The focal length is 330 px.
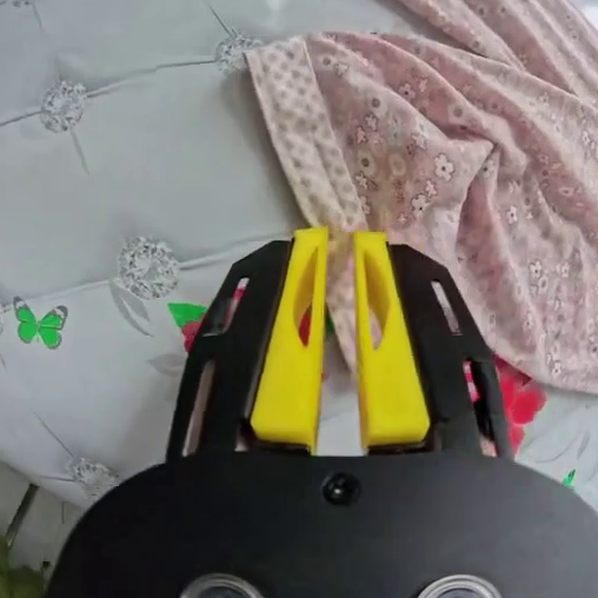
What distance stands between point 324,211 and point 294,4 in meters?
0.143

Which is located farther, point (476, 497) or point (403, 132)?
point (403, 132)

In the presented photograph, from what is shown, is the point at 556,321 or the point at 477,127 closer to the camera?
the point at 477,127

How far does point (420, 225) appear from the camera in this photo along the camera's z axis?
0.177m

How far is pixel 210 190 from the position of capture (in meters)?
0.171

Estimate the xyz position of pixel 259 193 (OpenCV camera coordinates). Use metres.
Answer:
(-0.022, -0.057, 0.175)

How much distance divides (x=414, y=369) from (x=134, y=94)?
0.197 metres

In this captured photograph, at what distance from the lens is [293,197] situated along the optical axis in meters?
0.178

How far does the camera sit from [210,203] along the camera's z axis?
0.564 feet

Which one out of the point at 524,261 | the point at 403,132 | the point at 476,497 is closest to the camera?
the point at 476,497

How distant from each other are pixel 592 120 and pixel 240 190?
31.4cm

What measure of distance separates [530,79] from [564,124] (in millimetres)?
51

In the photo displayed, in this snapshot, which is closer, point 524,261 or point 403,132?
point 403,132

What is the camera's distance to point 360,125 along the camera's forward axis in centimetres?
16.8

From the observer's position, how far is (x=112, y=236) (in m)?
0.167

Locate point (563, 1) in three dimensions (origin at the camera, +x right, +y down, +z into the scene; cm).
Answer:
(28.3, -31.4, 18.2)

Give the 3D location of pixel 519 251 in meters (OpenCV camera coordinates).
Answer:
(0.158, -0.029, 0.202)

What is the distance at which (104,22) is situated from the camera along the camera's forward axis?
0.468ft

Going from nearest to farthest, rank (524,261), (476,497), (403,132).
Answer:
(476,497) < (403,132) < (524,261)

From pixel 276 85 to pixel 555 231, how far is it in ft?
0.759

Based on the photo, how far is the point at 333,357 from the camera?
0.608ft

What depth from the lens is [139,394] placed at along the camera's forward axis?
180mm

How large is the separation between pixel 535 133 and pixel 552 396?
0.718 ft
